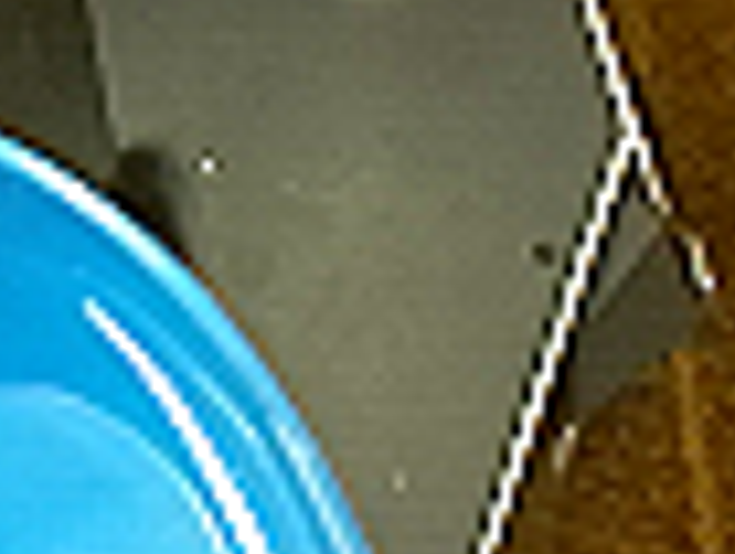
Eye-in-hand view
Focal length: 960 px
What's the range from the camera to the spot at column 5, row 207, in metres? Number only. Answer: 0.147
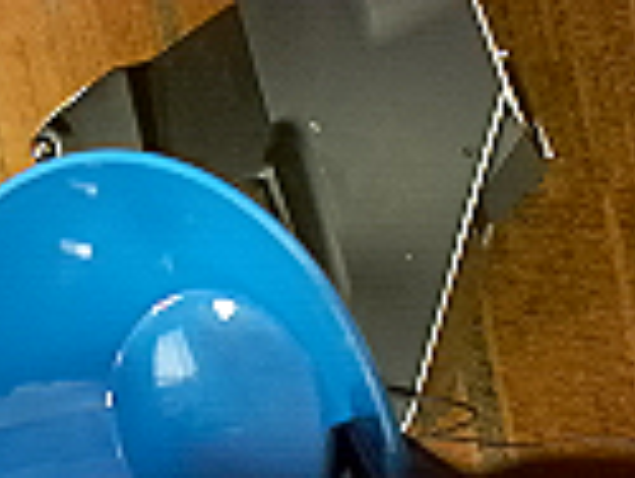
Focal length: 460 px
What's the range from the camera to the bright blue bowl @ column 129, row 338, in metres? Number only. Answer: 0.189
